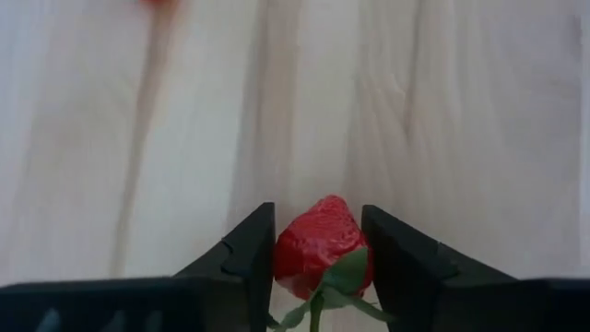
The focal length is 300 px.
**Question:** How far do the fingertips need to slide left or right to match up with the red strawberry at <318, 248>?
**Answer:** Left 0.4 cm

